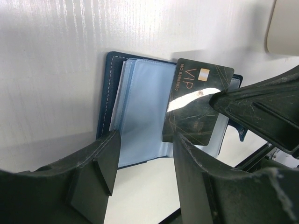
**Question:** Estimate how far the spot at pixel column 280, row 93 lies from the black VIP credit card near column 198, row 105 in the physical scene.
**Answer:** 7.1 centimeters

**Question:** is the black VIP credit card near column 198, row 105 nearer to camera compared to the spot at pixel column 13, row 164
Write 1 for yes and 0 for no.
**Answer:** 0

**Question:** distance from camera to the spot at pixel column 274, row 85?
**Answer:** 16.3 centimeters

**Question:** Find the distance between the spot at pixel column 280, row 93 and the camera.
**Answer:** 16.0 centimeters

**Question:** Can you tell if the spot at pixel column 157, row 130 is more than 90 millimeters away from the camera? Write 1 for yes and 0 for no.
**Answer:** 1

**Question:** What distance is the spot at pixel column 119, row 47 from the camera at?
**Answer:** 13.5 centimeters

